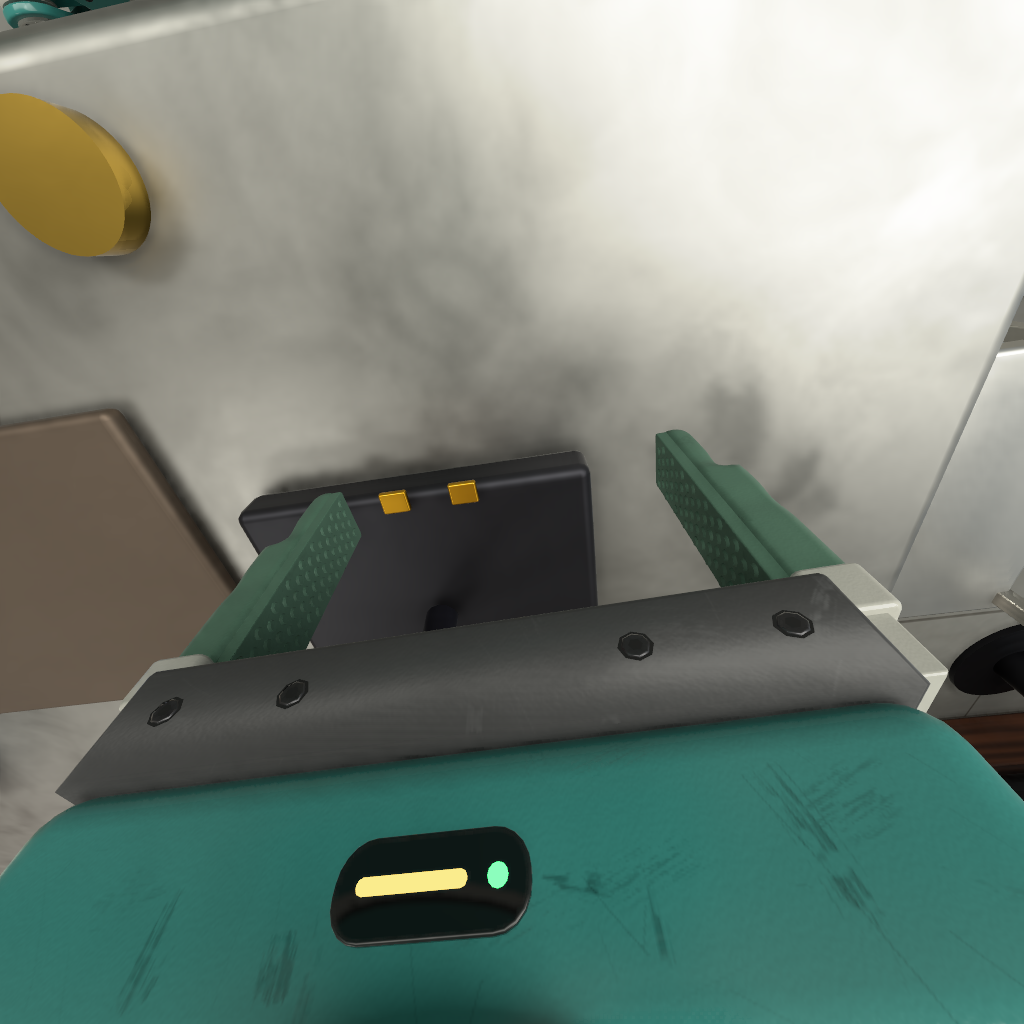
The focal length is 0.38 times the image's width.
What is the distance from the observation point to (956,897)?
0.033m

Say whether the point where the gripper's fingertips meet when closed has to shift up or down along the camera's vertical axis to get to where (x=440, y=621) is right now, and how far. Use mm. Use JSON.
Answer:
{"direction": "down", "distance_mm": 61}

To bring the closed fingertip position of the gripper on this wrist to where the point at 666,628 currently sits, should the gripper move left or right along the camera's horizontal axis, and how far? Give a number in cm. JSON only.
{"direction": "right", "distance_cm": 2.6}

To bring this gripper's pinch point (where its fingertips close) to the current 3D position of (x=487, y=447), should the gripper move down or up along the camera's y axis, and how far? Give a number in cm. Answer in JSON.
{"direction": "up", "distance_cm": 2.1}

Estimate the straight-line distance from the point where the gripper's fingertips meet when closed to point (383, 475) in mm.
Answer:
75

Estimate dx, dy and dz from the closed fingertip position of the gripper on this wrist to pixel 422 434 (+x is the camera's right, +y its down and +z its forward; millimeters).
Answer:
(-36, -26, 38)

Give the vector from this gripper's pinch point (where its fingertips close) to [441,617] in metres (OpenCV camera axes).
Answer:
(-0.029, 0.060, 0.051)

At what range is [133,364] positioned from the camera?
6.80 inches

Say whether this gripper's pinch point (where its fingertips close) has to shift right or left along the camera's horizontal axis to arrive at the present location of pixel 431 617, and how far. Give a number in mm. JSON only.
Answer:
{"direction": "left", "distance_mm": 34}

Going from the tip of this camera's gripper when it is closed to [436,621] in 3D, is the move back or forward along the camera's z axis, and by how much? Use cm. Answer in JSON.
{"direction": "forward", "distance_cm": 4.9}

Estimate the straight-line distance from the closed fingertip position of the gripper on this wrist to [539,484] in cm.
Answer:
3.2

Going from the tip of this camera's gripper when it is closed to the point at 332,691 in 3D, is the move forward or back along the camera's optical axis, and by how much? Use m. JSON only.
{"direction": "back", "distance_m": 0.091}

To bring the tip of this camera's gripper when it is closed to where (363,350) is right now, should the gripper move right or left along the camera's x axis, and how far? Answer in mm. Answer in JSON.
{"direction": "left", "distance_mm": 55}

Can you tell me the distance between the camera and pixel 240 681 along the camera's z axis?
67 millimetres

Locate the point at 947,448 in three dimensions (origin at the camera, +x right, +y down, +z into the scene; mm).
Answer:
(204, -30, 198)

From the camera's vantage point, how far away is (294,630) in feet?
0.367

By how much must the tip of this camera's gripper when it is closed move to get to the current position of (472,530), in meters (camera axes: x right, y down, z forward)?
(-0.013, 0.017, 0.040)
